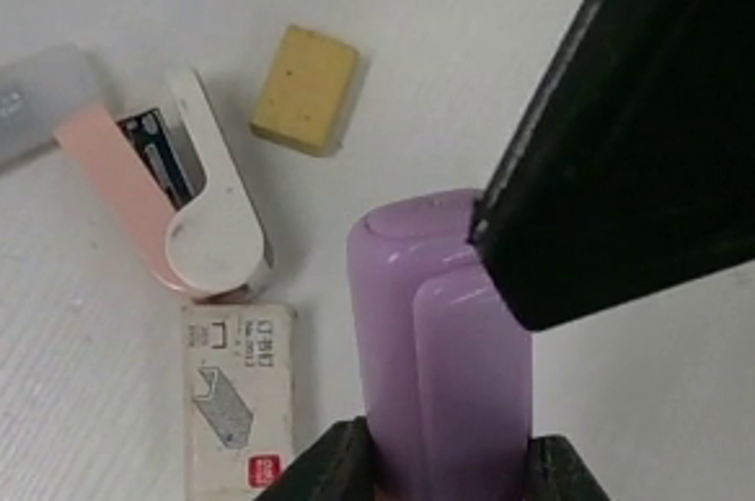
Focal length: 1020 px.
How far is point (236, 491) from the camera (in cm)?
26.9
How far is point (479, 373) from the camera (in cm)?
12.4
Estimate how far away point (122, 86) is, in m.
0.29
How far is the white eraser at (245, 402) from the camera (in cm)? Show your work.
True span ≈ 2.7 cm
Opposite edges: (187, 404), (291, 402)
Apparent span = √((291 - 187)² + (404 - 402)²) = 104 px
Distance = focal length × true span / apparent span = 1020 × 2.7 / 104 = 26.5 cm
